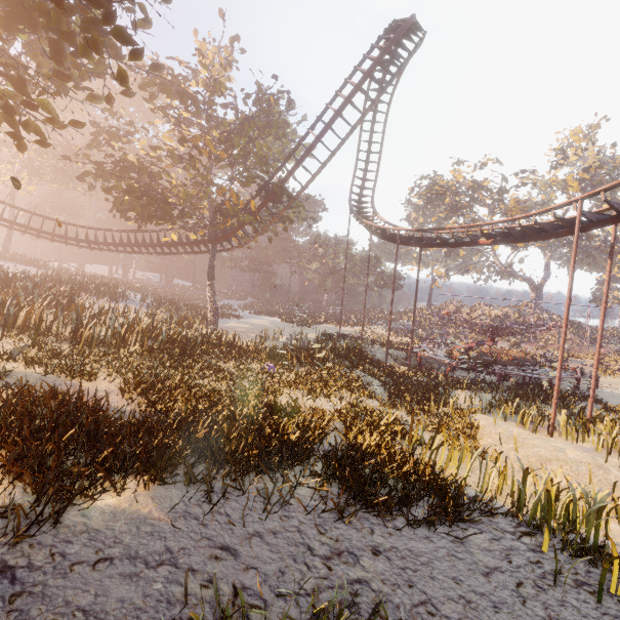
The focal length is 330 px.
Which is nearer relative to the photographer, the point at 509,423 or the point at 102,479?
the point at 102,479

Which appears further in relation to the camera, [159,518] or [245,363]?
[245,363]

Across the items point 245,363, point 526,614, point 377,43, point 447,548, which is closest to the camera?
point 526,614

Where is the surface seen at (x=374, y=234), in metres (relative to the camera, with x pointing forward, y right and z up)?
(25.80, 5.10, 6.00)

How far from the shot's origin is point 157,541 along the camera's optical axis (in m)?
3.72

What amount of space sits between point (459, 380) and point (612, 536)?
49.3 feet

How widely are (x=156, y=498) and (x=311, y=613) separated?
245 centimetres

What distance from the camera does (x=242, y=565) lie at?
3.65 m

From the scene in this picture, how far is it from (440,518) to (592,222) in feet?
45.0

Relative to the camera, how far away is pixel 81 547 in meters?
3.42

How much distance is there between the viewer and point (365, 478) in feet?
19.1

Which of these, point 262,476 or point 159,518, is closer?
point 159,518

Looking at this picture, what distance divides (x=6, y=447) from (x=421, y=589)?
5544mm

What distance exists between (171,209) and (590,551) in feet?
77.7

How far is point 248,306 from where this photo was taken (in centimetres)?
5871

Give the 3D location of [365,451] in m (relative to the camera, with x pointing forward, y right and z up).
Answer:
(7.37, 1.24, -3.16)

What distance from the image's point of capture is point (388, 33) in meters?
21.9

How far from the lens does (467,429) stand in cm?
1313

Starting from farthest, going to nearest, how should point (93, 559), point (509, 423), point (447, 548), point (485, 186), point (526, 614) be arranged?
point (485, 186), point (509, 423), point (447, 548), point (526, 614), point (93, 559)

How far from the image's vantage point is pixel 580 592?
170 inches

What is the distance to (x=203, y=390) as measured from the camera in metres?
9.36

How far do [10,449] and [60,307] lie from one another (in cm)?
1255

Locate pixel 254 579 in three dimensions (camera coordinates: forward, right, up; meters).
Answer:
(3.50, -0.58, -2.84)
